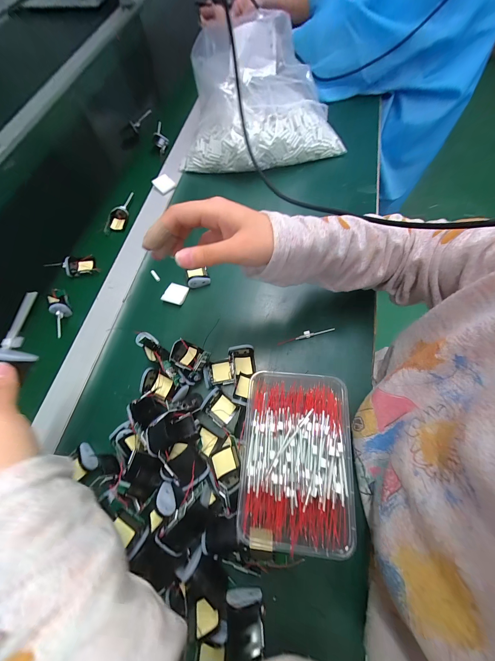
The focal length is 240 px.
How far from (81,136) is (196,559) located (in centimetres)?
168.3

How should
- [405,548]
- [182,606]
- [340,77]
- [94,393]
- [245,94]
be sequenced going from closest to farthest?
[405,548], [182,606], [94,393], [245,94], [340,77]

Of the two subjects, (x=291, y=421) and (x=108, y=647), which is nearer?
(x=108, y=647)

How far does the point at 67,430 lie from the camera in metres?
0.31

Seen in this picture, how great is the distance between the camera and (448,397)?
0.21 m

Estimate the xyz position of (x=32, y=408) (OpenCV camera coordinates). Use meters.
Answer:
(-0.336, 0.123, 0.362)

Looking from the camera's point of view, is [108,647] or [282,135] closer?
[108,647]

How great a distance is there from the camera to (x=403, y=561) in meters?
0.18

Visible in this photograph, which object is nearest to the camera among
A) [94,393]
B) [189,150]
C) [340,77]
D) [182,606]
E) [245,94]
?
[182,606]

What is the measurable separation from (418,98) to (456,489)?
88.5 cm

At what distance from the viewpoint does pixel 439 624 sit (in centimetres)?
14.4

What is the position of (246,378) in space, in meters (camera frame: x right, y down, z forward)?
(-0.002, 0.067, 0.321)

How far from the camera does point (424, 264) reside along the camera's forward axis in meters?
0.26

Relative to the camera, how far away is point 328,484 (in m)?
0.24

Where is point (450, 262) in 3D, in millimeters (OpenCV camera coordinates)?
(204, -68, 240)

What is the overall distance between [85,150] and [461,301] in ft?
5.55

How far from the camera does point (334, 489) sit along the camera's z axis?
0.784ft

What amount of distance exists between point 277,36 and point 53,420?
2.247 ft

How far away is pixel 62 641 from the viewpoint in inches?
4.73

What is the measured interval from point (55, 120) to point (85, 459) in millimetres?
1584

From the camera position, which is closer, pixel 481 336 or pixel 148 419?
pixel 481 336

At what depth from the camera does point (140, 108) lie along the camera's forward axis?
96.7 centimetres

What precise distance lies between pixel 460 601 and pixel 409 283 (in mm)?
272
